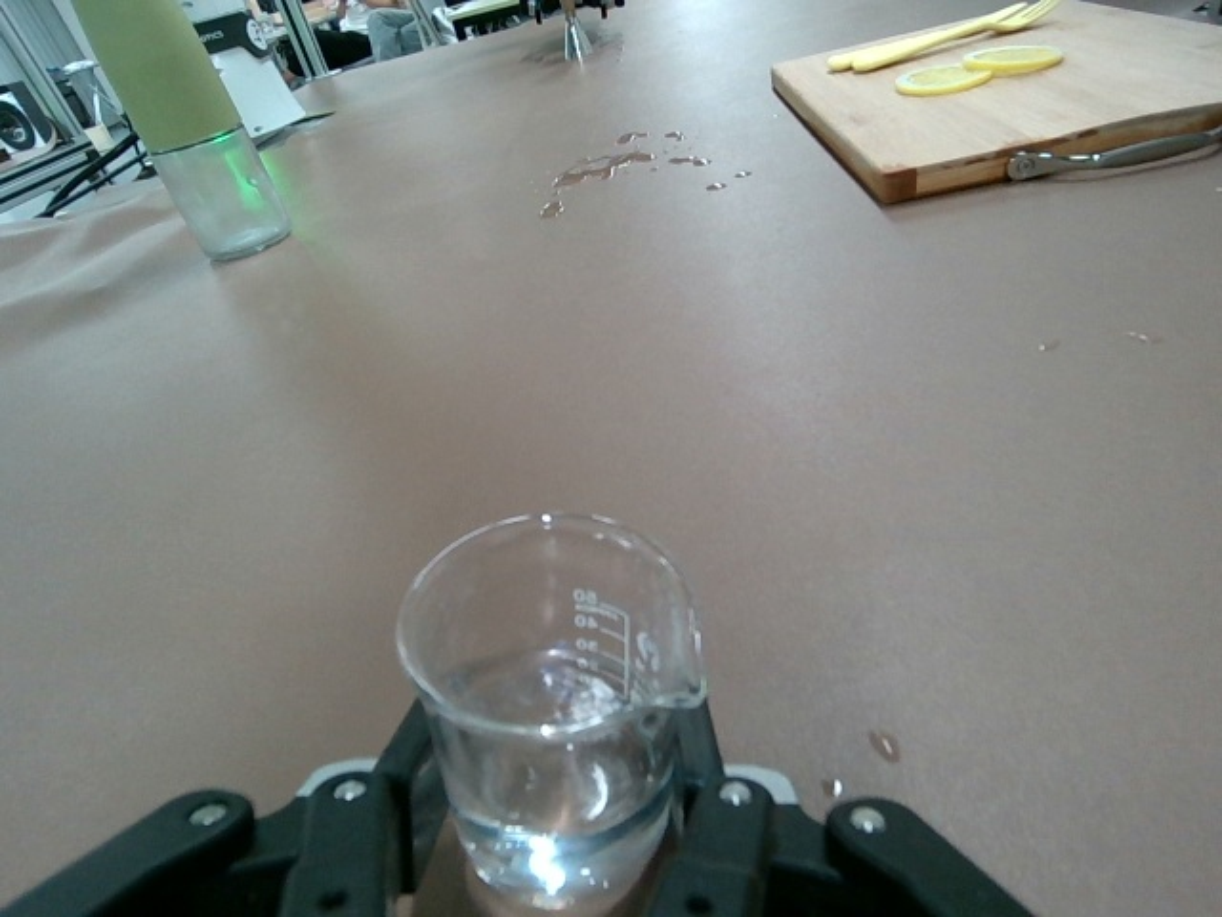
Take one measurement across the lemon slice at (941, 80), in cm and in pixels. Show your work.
Actual span ≈ 5.6 cm
Endpoints: (896, 80), (986, 80)
Apparent span = 986 − 896 = 90 px
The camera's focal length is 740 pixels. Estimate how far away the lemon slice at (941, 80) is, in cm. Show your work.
Depth = focal length × actual span ÷ apparent span = 740 × 5.6 ÷ 90 = 46.0 cm
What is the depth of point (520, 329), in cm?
35.3
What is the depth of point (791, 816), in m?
0.12
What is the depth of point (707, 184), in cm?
46.5
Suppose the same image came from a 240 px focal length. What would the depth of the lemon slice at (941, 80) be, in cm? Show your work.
Depth = focal length × actual span ÷ apparent span = 240 × 5.6 ÷ 90 = 14.9 cm
